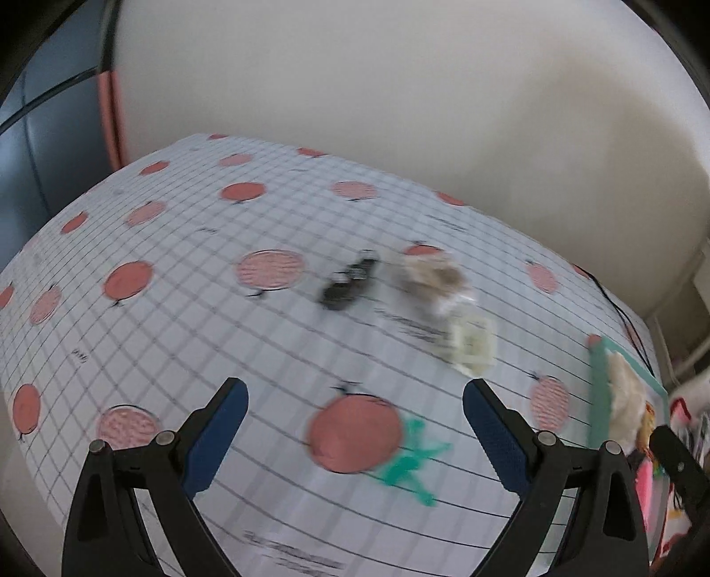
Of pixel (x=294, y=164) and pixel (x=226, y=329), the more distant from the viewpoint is pixel (x=294, y=164).
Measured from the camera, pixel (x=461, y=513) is 14.7cm away.
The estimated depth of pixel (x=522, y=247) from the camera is 38.9cm.
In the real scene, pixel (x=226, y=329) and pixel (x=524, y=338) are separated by 30.8cm, point to point.
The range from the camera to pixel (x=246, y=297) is 24.4cm.
